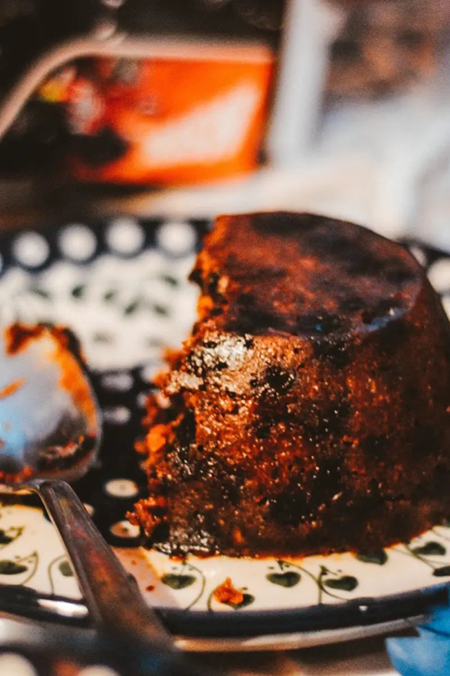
1. need width of the blurred orange box
I need it in m.
0.105 m
2. how far between the spoon handle at (100, 570) and the blurred orange box at (173, 112)
I need it in m.
0.329 m
3. I'd like to know the width of the spoon handle at (100, 570). I need it in m.
0.013 m
4. Compare the depth of the spoon handle at (100, 570) and the blurred orange box. Which is farther?
the blurred orange box
